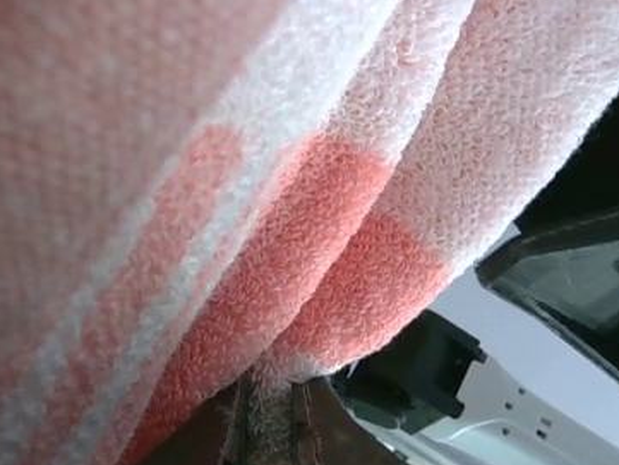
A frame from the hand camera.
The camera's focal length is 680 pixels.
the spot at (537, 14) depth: 5.1 inches
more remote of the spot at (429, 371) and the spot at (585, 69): the spot at (429, 371)
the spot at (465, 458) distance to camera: 18.6 inches
